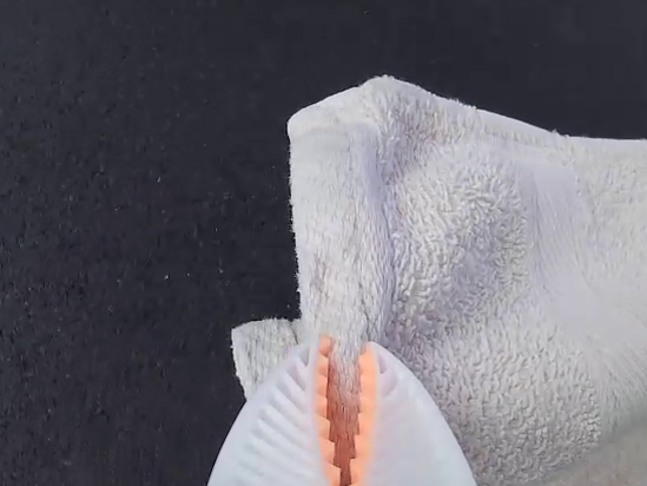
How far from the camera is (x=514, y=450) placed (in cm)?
12.8

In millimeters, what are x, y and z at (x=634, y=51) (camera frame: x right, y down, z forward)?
(118, -74, 214)

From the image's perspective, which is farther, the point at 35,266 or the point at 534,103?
the point at 534,103

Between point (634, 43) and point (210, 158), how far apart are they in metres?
0.164

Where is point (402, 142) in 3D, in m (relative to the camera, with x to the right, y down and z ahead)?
(0.017, -0.022, 0.140)

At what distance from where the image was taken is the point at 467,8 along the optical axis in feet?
0.678

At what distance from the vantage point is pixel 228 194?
0.592 ft

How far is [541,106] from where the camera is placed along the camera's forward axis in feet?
0.659

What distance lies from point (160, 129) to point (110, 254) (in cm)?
3.9

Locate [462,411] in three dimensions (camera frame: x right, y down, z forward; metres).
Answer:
(0.028, 0.035, 0.127)

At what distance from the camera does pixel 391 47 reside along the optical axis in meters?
0.199

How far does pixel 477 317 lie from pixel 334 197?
4.0 cm

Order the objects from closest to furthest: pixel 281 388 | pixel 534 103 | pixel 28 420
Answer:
pixel 281 388, pixel 28 420, pixel 534 103

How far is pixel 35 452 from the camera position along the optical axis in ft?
0.512

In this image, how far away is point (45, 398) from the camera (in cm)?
16.0

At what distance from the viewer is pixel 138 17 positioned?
0.191m

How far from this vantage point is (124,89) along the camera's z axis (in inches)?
7.25

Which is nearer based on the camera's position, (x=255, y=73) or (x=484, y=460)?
(x=484, y=460)

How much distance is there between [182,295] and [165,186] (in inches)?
1.23

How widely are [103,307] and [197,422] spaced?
0.041m

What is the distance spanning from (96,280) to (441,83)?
0.395ft

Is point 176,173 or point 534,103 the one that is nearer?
point 176,173

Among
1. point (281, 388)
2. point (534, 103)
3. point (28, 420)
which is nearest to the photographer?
point (281, 388)
